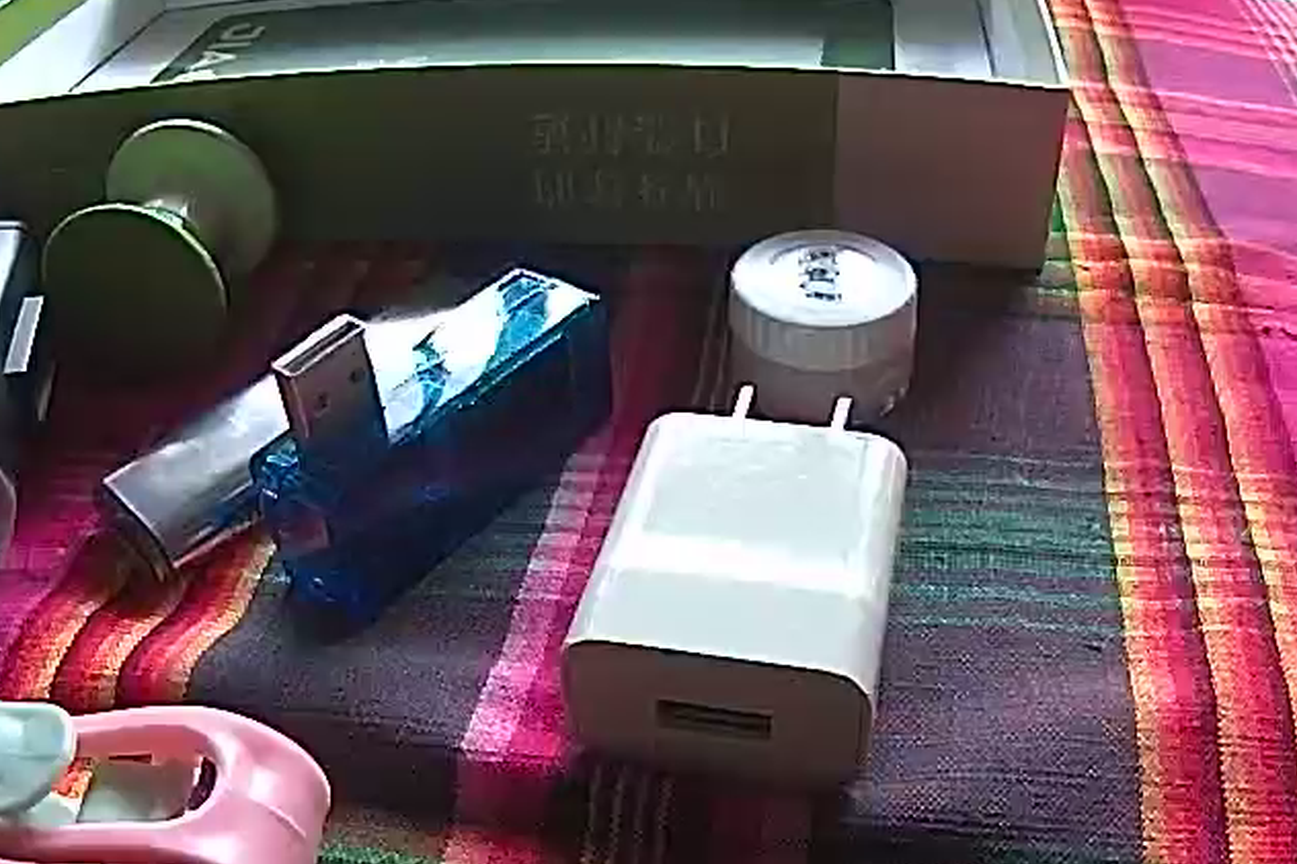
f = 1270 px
**Question:** If the arms must not cross, with one working from the image's left and the other from its right, which object goes to the left arm, the green spool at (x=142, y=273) or the round white cap at (x=815, y=300)?
**Answer:** the green spool

**Question:** Suppose someone at the camera is told the round white cap at (x=815, y=300) is rightward of the pink clip. Were they told the truth?
**Answer:** yes

**Question:** If you scanned the image starting at its right edge, which would you reach last, the white charger or the pink clip?
**Answer:** the pink clip

**Question:** From the camera's view, which side of the green spool should you push, left or right, to slide it toward the white charger?
**Answer:** left

**Question:** In a re-render with exponential distance fog, which would show weaker contrast, the pink clip or the green spool?
**Answer:** the green spool

